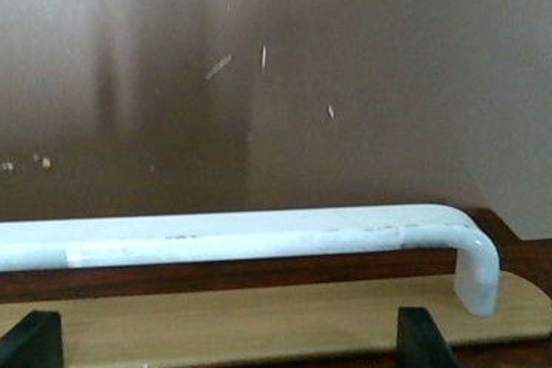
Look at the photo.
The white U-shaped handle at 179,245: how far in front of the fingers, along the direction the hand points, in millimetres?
roughly 6 mm
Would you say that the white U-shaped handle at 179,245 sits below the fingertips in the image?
no
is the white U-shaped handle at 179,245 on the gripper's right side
no
